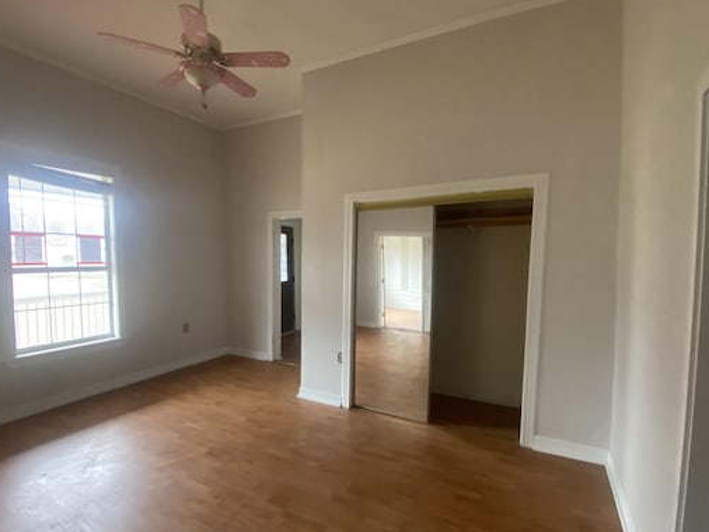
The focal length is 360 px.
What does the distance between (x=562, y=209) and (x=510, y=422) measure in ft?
5.95

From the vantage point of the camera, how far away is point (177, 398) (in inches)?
140

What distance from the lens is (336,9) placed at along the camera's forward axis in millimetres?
2745

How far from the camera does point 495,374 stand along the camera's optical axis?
3.50m

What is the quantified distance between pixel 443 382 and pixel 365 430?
3.75 ft

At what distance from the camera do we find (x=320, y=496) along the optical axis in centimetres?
211

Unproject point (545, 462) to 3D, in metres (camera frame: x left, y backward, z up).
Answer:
(-1.34, -2.55, -1.39)

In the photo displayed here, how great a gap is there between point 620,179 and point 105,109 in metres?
4.66

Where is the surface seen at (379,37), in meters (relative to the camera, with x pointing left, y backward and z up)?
(-0.19, -3.10, 1.88)

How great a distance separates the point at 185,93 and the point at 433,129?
2.82 m

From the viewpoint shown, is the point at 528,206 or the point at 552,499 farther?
the point at 528,206

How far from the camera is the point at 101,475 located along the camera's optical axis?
7.37 ft

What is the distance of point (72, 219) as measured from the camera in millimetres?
3542

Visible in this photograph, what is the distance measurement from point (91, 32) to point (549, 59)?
3.54 m

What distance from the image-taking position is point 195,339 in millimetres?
4772

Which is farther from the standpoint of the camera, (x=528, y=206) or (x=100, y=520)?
(x=528, y=206)

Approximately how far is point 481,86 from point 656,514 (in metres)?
2.77

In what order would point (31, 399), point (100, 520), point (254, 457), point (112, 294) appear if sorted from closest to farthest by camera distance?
point (100, 520)
point (254, 457)
point (31, 399)
point (112, 294)

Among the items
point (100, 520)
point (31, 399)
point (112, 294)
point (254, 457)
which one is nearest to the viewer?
point (100, 520)

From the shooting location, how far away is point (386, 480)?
2.29m

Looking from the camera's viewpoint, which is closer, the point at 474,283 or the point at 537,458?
the point at 537,458

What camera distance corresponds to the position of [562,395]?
2645mm

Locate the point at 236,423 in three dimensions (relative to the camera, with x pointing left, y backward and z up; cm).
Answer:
(103, -302, -137)
